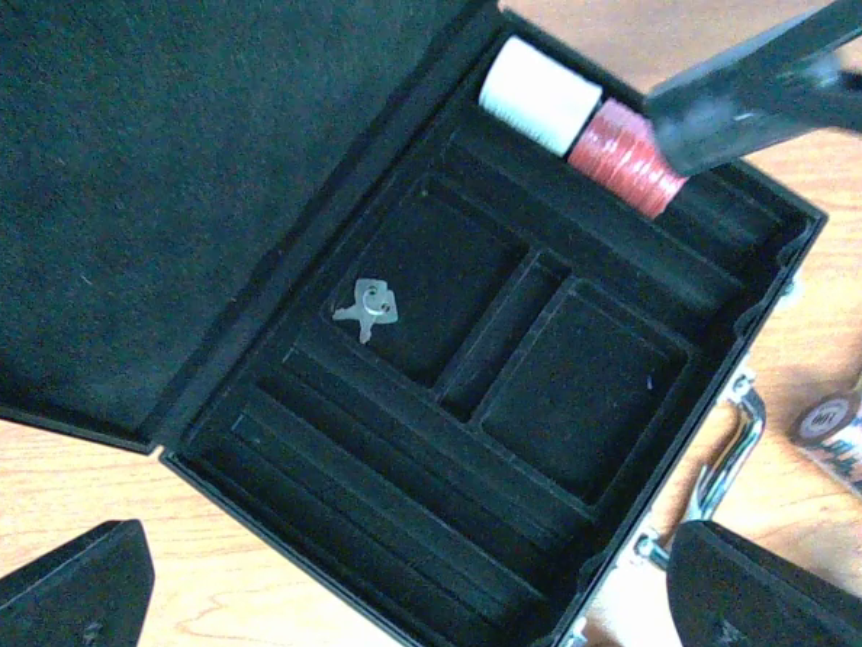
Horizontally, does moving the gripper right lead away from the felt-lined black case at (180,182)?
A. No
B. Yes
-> B
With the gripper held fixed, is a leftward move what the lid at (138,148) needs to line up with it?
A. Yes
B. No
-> B
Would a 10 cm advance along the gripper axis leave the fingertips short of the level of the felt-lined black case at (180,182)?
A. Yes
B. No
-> A
